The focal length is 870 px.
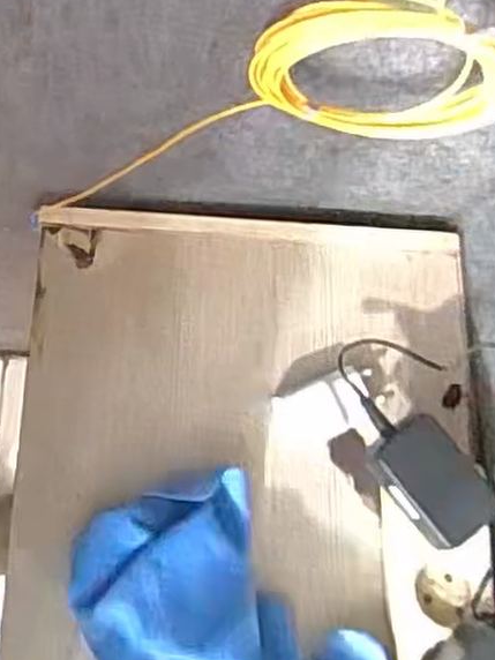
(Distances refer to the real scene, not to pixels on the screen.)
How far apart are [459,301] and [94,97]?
311 millimetres

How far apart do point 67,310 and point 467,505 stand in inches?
10.86

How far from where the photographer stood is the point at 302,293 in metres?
0.617

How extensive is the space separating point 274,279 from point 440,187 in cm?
12.6

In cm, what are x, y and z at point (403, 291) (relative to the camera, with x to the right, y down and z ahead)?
(10.5, -3.0, 63.0)

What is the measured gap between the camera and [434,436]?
55.0cm

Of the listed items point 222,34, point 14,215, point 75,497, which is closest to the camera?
point 222,34

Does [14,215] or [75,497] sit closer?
[75,497]

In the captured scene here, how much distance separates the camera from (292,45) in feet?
1.099

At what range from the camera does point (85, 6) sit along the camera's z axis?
36.0 centimetres

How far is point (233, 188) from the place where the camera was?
0.596m

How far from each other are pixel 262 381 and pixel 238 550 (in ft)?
0.376

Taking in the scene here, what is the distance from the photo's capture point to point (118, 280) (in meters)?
0.610

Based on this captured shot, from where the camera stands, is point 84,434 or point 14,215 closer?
point 84,434

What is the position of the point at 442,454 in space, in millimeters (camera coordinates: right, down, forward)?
(109, 67, 548)

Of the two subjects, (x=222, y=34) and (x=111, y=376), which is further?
(x=111, y=376)

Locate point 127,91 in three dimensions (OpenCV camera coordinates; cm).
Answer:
(-6.2, -12.5, 44.0)

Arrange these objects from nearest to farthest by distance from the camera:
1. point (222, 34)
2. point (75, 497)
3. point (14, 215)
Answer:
1. point (222, 34)
2. point (75, 497)
3. point (14, 215)

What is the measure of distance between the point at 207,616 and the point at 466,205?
11.99 inches

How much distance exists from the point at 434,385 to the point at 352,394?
69 mm

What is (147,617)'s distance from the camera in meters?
0.520

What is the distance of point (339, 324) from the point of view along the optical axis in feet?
2.034

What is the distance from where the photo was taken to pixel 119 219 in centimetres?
60.6
